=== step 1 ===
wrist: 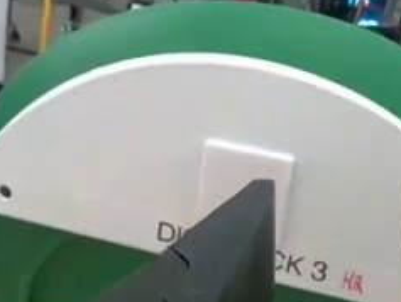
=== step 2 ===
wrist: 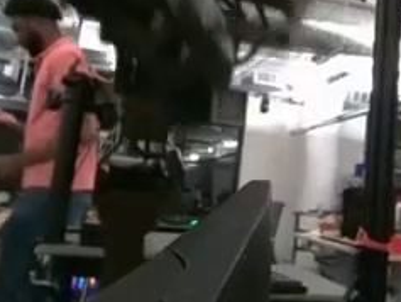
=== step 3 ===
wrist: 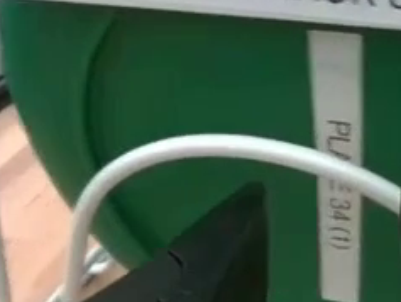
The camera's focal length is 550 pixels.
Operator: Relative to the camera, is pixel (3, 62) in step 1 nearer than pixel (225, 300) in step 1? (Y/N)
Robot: N
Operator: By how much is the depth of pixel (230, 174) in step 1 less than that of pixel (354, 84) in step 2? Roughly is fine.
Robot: 4870 millimetres
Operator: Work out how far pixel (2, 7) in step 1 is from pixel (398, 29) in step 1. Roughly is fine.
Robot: 2205 millimetres
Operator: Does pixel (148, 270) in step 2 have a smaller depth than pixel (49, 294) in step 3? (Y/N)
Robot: Y
